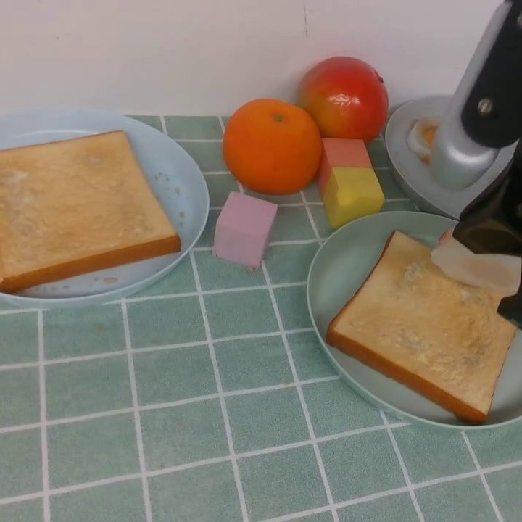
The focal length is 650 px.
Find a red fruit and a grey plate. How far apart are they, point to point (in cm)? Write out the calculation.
Red fruit: at (343, 98), depth ≈ 52.1 cm
Grey plate: at (407, 155), depth ≈ 58.5 cm
Gap in the image plane ≈ 6.7 cm
Depth gap = 58.5 − 52.1 = 6.4 cm
Straight-line distance = √(gap in the image plane² + depth gap²) = √(6.7² + 6.4²) = 9.3 cm
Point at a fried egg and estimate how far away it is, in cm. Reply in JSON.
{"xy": [475, 270], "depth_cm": 43.0}
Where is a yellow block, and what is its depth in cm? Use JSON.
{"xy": [351, 194], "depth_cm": 48.7}
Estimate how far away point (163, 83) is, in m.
0.536
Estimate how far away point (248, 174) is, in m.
0.491
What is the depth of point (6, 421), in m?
0.352
